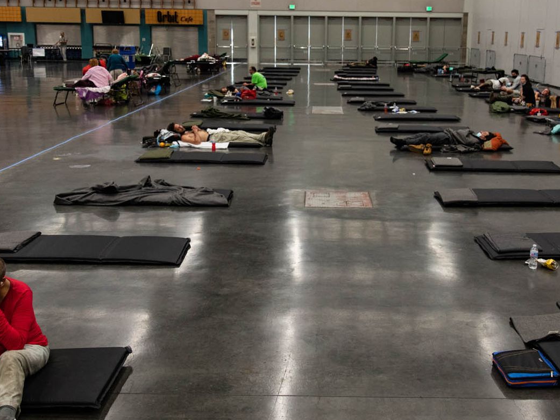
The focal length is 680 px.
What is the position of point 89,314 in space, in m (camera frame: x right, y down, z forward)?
(-1.38, 0.76, 5.04)

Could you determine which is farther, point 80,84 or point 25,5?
point 25,5

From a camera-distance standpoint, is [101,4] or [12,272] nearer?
[12,272]

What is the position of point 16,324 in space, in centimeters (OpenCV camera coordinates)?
(-148, 65, 393)

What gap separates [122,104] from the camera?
18.1 metres

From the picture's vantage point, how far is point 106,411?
3777mm

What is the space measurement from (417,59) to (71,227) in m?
33.2

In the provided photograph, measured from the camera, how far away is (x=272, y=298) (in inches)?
209

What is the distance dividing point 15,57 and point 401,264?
1471 inches

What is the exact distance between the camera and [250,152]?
11188 mm

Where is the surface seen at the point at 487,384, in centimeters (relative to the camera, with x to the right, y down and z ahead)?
(125, 105, 397)

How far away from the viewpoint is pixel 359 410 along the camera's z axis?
3.70m

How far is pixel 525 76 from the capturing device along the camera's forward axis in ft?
60.6

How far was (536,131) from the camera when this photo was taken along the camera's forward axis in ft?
46.6

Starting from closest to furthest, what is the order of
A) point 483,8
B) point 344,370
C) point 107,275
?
point 344,370 < point 107,275 < point 483,8

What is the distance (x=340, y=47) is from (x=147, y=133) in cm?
2647

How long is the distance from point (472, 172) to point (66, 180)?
18.9ft

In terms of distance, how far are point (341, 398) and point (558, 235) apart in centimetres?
376

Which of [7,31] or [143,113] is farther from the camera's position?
[7,31]

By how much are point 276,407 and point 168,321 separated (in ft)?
4.70

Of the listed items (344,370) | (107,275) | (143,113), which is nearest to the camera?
(344,370)

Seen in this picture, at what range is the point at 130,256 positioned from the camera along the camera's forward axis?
6143 mm

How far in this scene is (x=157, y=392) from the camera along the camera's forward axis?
3.96 metres
